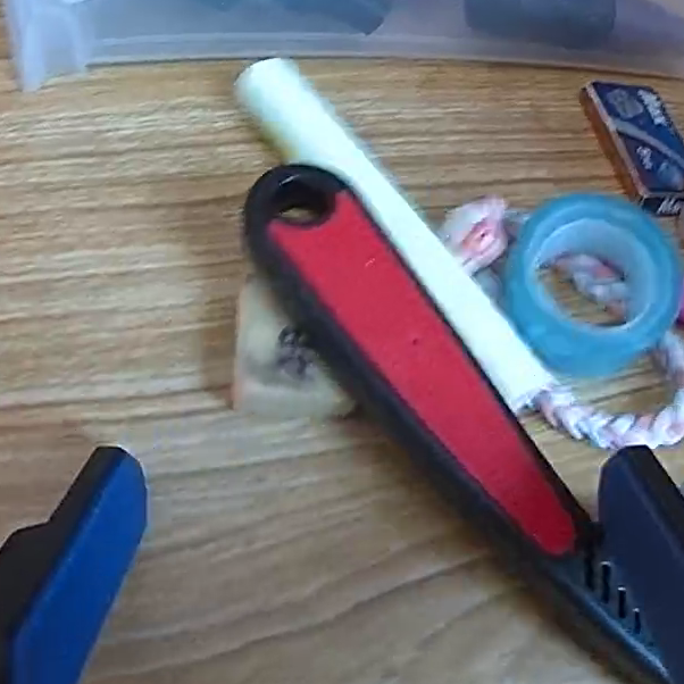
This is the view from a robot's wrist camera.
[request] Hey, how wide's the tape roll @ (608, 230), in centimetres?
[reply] 3.9 centimetres.
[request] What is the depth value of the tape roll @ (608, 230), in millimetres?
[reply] 152 millimetres.
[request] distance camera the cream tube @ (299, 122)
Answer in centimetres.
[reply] 16.2 centimetres.
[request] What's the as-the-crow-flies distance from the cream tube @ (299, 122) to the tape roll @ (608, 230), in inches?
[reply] 3.0 inches.
